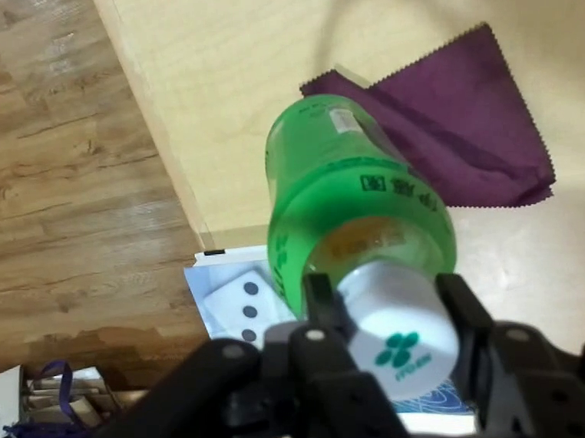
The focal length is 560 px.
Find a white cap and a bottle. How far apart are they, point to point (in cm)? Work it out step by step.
White cap: at (406, 340), depth ≈ 14.1 cm
Bottle: at (358, 227), depth ≈ 17.0 cm
Gap in the image plane ≈ 3.1 cm
Depth gap = 17.0 - 14.1 = 2.9 cm
Straight-line distance = √(gap in the image plane² + depth gap²) = √(3.1² + 2.9²) = 4.2 cm
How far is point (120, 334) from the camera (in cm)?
189.6
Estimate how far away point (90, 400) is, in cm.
182.3
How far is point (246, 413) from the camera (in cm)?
11.7
